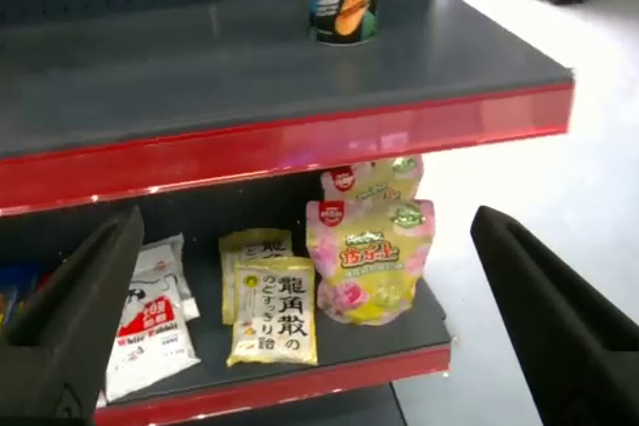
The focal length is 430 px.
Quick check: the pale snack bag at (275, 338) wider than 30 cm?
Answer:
No
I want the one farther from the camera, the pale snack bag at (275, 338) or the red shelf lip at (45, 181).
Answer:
the pale snack bag
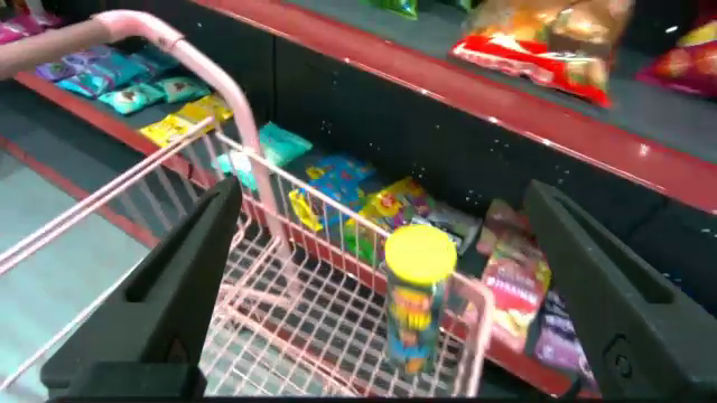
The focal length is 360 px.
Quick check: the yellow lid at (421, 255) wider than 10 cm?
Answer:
No
